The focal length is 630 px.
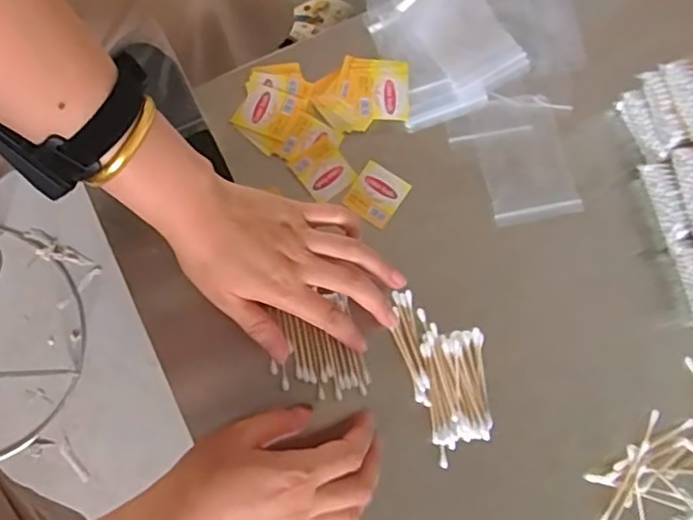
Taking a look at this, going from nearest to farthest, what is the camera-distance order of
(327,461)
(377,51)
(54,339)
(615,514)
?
1. (327,461)
2. (615,514)
3. (377,51)
4. (54,339)

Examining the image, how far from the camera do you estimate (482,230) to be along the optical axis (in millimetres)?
497

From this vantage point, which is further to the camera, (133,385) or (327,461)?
(133,385)

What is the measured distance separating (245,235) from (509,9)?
29.7 centimetres

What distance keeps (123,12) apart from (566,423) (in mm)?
451

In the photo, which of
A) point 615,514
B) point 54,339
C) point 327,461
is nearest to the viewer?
point 327,461

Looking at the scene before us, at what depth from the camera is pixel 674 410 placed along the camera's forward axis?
1.603 ft

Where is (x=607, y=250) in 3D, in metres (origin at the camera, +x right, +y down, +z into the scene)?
(0.197, -0.008, 0.515)

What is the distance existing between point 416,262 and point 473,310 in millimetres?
55

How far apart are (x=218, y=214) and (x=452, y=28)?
25.2 cm

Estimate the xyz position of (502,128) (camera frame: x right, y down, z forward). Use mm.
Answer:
(120, -104, 516)

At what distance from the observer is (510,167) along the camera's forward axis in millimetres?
510

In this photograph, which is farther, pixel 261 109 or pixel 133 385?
pixel 133 385

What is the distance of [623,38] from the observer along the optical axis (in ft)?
2.08

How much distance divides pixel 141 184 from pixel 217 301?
10.0 cm

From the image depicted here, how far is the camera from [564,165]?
51.2 centimetres

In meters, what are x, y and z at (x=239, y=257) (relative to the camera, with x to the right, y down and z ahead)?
(-0.073, -0.002, 0.419)

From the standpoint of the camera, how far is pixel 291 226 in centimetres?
43.8

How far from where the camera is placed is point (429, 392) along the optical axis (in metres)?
0.47

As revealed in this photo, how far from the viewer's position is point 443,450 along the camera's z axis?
46.8 cm

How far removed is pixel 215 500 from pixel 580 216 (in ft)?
1.11

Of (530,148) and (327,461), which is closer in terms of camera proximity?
(327,461)

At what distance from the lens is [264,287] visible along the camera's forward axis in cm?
43.0
